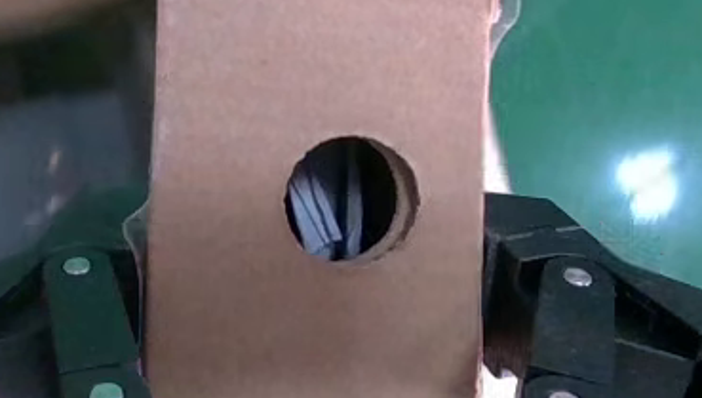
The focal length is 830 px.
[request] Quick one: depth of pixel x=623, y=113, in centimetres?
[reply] roughly 71.8 cm
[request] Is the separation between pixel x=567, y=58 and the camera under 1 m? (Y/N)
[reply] Y
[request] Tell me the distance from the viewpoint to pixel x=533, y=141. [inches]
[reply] roughly 27.1 in
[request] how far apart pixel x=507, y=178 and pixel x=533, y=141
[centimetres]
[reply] roughly 3.8 cm
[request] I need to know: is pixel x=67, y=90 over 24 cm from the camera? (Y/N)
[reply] Y
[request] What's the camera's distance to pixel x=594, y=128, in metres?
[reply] roughly 0.709 m
